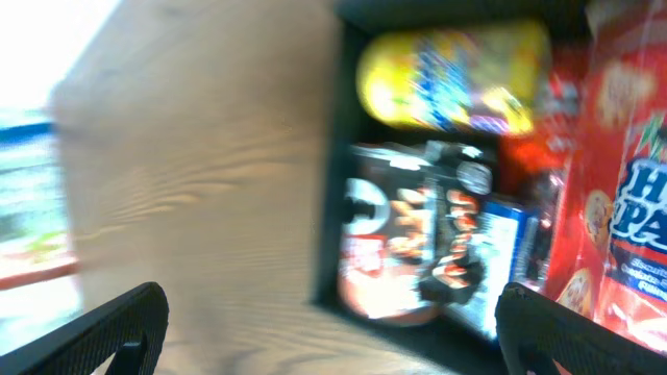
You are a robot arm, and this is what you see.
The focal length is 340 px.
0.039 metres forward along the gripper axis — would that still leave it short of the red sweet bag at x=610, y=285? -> no
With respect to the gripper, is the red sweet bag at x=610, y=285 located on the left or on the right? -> right
